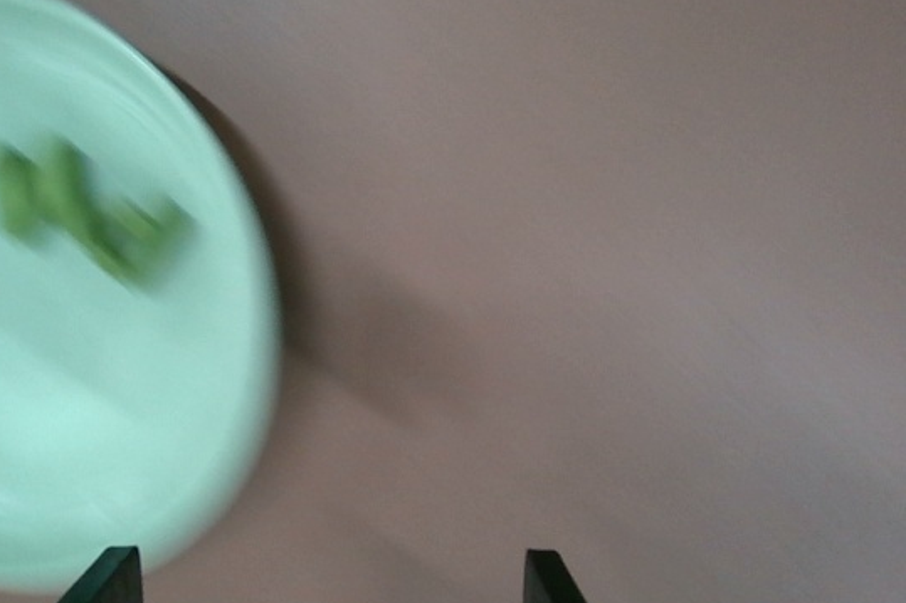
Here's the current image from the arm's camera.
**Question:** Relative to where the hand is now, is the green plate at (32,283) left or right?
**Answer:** Left.

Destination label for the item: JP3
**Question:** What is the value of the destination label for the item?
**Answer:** The label is JP3.

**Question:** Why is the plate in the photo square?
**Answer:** It is not square; it is round.

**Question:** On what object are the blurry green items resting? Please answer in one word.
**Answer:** Plate

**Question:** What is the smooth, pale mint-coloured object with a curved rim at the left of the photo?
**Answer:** It is a plate.

